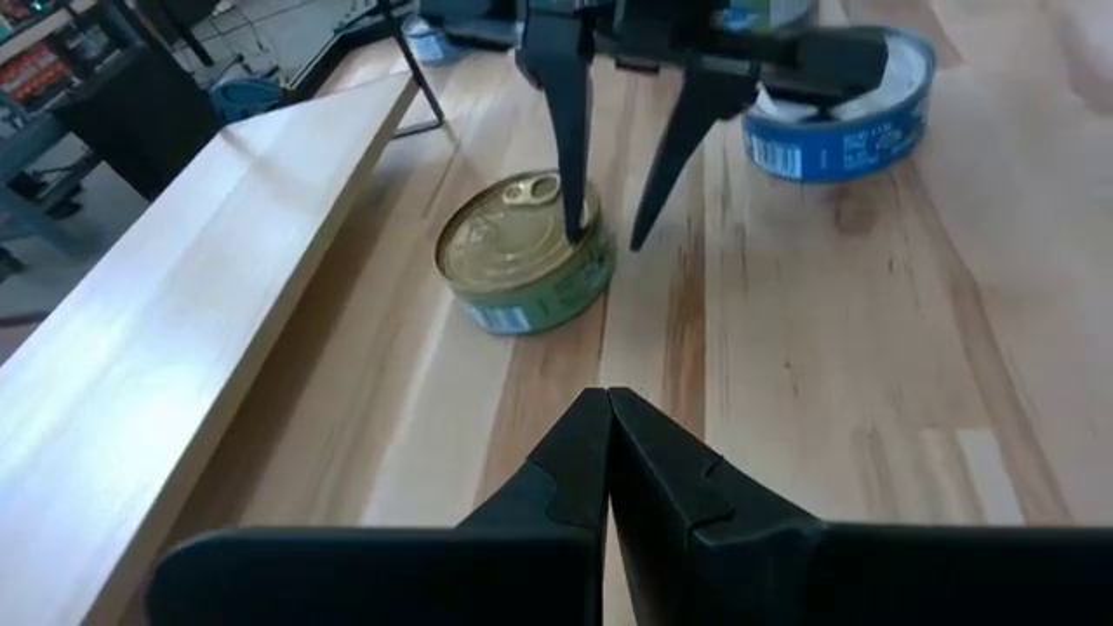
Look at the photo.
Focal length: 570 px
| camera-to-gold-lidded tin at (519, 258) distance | 25 cm |
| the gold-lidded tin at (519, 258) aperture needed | 8 cm |
